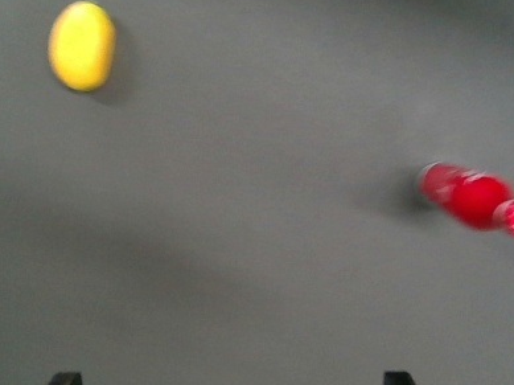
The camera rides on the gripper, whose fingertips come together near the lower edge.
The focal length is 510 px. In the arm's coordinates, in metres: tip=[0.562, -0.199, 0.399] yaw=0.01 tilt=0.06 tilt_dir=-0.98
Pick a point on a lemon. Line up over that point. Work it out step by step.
Lemon: at (79, 46)
Spot straight below the gripper: (240, 190)
Offset right in the image ≈ -0.148 m
Offset up in the image ≈ 0.145 m
Image right, in the arm's axes = (cos(yaw), sin(yaw)) = (cos(0.01), sin(0.01)) = (1.000, 0.010)
Image up, in the arm's axes = (-sin(yaw), cos(yaw)) = (-0.010, 1.000)
Move = offset right × image right + offset up × image up = -0.148 × (1.000, 0.010) + 0.145 × (-0.010, 1.000) = (-0.149, 0.144) m
New position = tip + move = (0.562, -0.199) + (-0.149, 0.144) = (0.413, -0.055) m
Length of the move = √((-0.149)² + 0.144²) = 0.207 m
Lined up already (within 0.02 m)? 0.207 ≥ 0.02, so no
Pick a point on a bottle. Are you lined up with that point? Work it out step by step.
Bottle: at (478, 199)
Spot straight below the gripper: (240, 190)
Offset right in the image ≈ 0.198 m
Offset up in the image ≈ 0.008 m
Image right, in the arm's axes = (cos(yaw), sin(yaw)) = (cos(0.01), sin(0.01)) = (1.000, 0.010)
Image up, in the arm's axes = (-sin(yaw), cos(yaw)) = (-0.010, 1.000)
Move = offset right × image right + offset up × image up = 0.198 × (1.000, 0.010) + 0.008 × (-0.010, 1.000) = (0.198, 0.010) m
New position = tip + move = (0.562, -0.199) + (0.198, 0.010) = (0.760, -0.189) m
Length of the move = √(0.198² + 0.010²) = 0.198 m
Lined up (within 0.02 m)? 0.198 ≥ 0.02, so no
